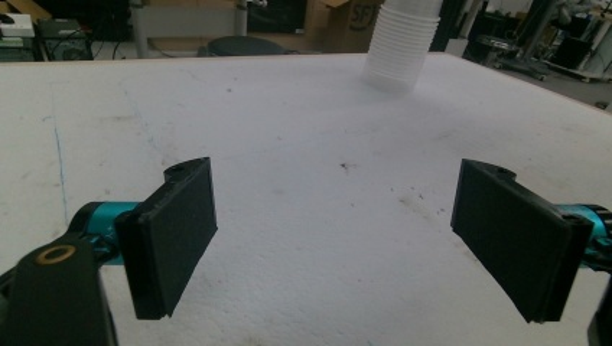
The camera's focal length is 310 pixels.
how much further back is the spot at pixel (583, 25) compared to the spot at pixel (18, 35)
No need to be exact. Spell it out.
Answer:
two hundred thirty-six centimetres
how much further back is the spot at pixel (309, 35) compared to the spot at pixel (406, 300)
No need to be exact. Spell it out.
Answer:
two hundred forty-seven centimetres
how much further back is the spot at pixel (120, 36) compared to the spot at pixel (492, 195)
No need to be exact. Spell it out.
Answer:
one hundred ninety-three centimetres
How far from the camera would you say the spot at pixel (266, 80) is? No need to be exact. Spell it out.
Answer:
thirty-six centimetres
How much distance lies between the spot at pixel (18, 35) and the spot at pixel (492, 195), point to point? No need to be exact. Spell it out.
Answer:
one hundred fifty-seven centimetres
